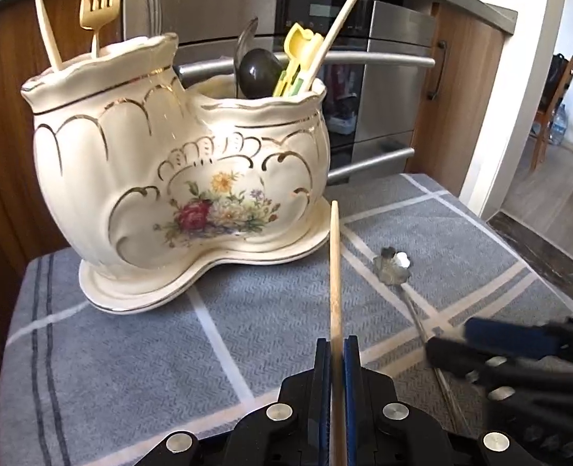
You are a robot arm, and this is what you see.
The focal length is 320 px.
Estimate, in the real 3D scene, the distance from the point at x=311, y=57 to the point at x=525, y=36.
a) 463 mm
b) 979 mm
b
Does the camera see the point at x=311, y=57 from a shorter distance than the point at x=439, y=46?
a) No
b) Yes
b
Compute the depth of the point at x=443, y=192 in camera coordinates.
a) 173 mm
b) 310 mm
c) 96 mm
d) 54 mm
b
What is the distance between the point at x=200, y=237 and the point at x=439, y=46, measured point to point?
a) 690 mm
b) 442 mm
a
